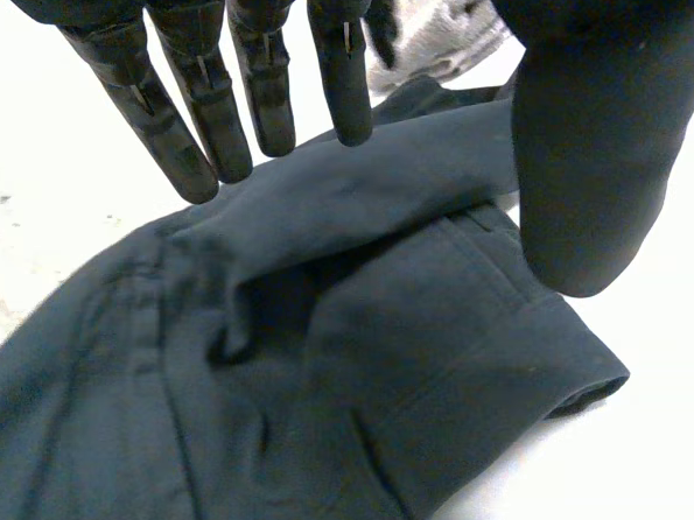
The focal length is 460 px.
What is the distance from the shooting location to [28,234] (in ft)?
1.80

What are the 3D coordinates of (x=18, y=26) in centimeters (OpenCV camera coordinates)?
(-40.1, -28.5, 54.8)

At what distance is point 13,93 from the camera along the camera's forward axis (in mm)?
543

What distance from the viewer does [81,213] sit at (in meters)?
0.59

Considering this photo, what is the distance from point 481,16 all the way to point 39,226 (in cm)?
57.2

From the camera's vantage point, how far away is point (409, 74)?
1.814ft

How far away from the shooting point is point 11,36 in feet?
1.78

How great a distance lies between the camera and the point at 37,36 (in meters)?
0.56

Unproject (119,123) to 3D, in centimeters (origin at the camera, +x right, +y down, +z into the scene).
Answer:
(-31.7, -19.1, 63.0)

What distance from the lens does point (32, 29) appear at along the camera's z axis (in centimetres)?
55.9

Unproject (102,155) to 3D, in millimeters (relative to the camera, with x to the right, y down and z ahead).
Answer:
(-332, -142, 612)

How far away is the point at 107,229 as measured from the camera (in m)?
0.61

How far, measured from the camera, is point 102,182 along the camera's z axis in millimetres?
612
